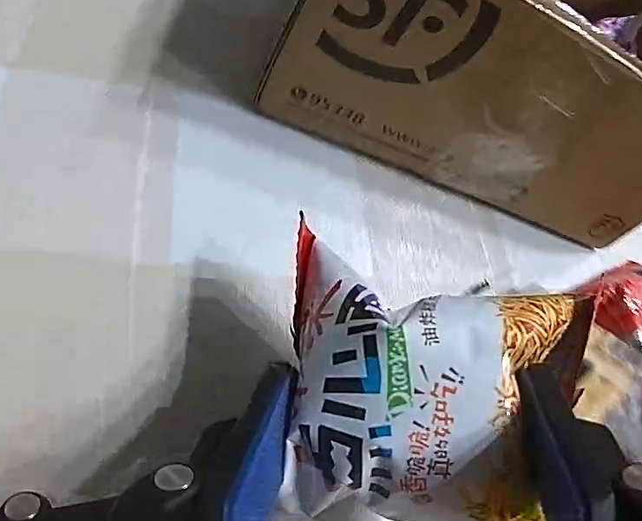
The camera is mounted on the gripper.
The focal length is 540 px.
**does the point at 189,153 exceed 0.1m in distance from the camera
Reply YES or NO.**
YES

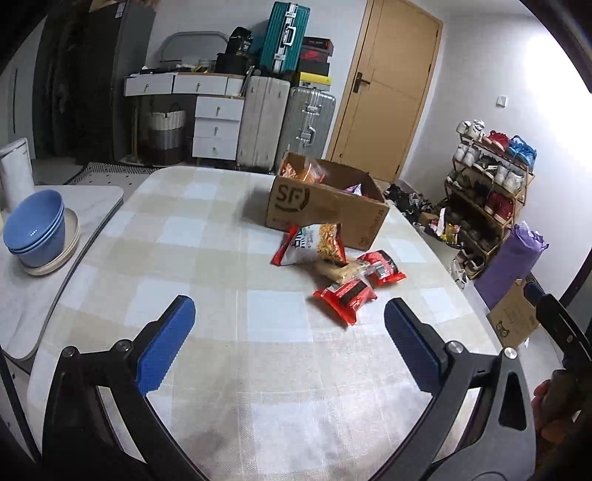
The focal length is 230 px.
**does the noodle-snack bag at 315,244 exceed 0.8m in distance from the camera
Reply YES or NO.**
NO

